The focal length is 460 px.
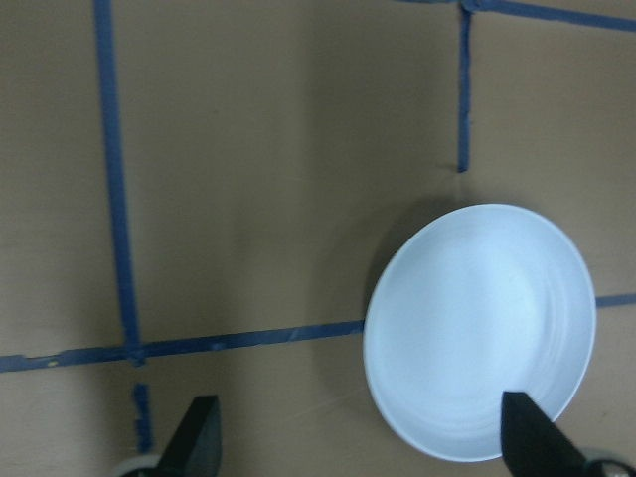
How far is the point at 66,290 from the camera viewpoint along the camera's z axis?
284 millimetres

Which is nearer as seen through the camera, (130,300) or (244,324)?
(130,300)

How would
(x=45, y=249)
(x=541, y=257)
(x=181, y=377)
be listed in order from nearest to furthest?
1. (x=45, y=249)
2. (x=181, y=377)
3. (x=541, y=257)

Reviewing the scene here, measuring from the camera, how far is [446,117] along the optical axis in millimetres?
345

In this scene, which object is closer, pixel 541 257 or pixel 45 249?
pixel 45 249

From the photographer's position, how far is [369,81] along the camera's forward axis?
324mm

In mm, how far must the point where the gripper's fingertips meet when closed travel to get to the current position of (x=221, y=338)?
174

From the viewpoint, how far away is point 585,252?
15.59 inches

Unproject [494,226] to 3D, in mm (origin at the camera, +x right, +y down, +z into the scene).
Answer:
(133, -11, 353)

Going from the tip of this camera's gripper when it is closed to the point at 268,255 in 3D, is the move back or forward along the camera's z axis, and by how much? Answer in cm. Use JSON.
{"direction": "forward", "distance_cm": 15.7}

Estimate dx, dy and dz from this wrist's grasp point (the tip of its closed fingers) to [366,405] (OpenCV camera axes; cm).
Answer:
(2.2, 6.9, 19.2)

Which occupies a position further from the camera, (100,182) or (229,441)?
(229,441)

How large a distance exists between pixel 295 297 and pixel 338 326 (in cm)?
4.0

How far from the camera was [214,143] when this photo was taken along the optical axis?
0.299 meters

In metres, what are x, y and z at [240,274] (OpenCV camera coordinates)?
(-0.054, 0.023, 0.314)

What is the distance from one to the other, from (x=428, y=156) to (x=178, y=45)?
0.188 metres

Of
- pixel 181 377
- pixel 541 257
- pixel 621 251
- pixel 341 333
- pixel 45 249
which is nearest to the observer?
pixel 45 249

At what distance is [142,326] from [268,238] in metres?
0.100

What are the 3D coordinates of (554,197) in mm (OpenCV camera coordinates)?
(193, -36, 380)

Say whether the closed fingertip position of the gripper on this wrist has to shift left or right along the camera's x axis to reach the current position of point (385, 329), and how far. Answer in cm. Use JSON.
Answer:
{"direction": "right", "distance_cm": 3.6}

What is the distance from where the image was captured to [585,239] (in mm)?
395

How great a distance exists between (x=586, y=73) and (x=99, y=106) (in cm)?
36.9

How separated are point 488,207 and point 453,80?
0.320 ft

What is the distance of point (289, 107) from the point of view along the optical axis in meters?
0.311

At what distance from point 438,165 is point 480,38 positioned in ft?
0.329

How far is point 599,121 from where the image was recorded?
0.385 meters

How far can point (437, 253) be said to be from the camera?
0.350 metres
